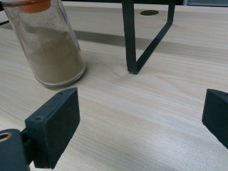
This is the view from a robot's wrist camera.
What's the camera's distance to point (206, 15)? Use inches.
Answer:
10.9
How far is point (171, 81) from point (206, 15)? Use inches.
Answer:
8.5
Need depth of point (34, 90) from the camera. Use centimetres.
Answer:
16.3
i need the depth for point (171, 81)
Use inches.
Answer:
5.8
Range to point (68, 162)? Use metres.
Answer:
0.102
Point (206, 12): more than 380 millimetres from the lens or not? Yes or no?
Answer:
No
